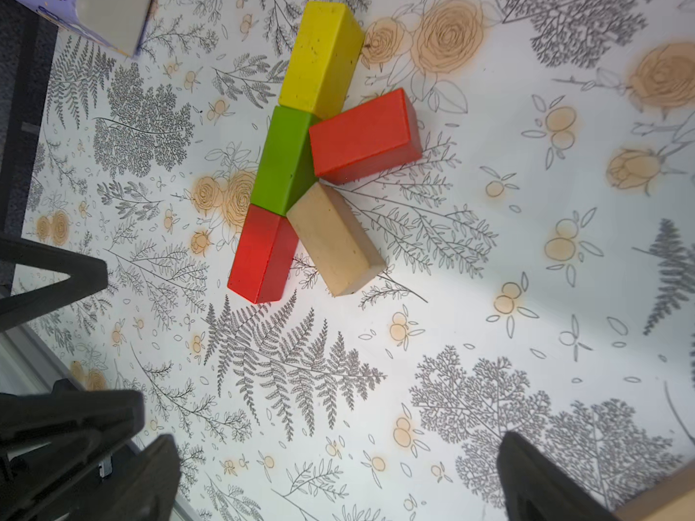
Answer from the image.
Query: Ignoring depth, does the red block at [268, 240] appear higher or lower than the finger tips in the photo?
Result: higher
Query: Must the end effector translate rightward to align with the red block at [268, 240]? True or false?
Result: false
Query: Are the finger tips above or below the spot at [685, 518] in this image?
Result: above
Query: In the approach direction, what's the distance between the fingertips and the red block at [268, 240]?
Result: 13.6 centimeters
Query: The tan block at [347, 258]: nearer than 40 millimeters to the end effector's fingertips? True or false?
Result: false
